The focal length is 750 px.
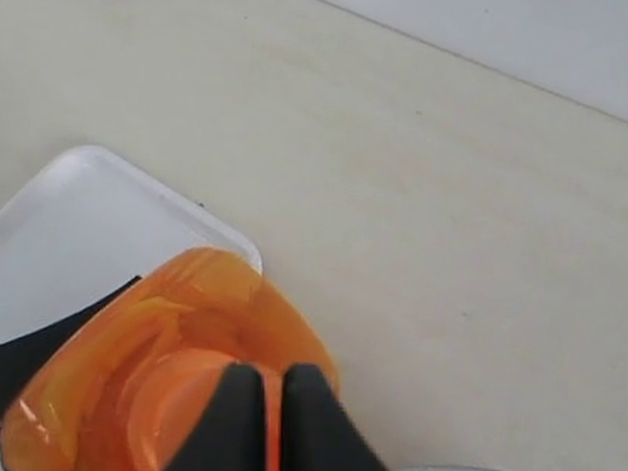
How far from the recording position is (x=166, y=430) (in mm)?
221

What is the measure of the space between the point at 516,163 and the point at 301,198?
0.421ft

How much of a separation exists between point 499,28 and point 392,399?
0.749 ft

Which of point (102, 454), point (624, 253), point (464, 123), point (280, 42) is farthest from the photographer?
point (280, 42)

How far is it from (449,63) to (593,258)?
168 mm

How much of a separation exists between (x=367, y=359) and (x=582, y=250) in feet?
0.418

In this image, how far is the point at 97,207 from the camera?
1.617 feet

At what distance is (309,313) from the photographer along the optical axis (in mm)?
426

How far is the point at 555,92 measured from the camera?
18.57 inches

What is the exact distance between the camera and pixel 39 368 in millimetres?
270

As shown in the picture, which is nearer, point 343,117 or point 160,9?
point 343,117

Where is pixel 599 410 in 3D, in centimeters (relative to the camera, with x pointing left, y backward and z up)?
(-13.3, -36.6, -8.2)

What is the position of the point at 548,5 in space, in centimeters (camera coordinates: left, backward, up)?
(-12.6, -41.6, 12.4)

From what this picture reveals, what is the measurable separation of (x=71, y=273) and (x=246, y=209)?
0.385ft

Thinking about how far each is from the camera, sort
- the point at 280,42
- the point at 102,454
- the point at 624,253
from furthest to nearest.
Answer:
1. the point at 280,42
2. the point at 624,253
3. the point at 102,454

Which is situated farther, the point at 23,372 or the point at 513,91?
the point at 513,91

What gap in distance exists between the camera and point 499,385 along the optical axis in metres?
0.381

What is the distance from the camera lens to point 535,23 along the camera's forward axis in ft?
1.426

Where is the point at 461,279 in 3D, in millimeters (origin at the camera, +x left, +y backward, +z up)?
(-80, -417, -24)

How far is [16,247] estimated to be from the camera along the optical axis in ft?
1.610

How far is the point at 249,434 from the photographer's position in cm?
9.3

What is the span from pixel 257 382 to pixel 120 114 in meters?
0.465

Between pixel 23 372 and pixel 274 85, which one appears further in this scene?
pixel 274 85
